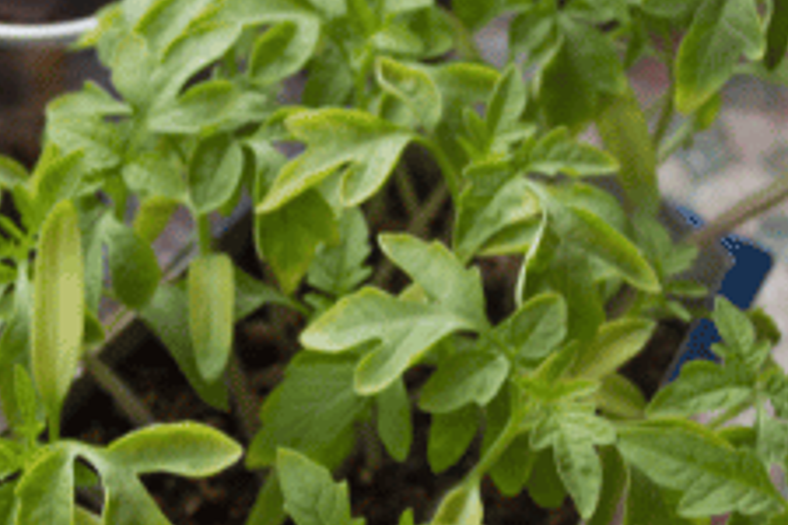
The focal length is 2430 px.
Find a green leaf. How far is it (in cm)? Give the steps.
Position in the image: (57, 309)
Edges: (54, 428), (64, 201)
Size in pixels = sqrt((64 - 54)^2 + (428 - 201)^2) = 227 px
Real size: about 3.3 cm
Distance from the camera = focal length * real size / size in pixels = 2430 * 3.3 / 227 = 35.3 cm
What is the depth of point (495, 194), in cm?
36.7
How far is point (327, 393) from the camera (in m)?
0.368
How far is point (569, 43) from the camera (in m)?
0.386
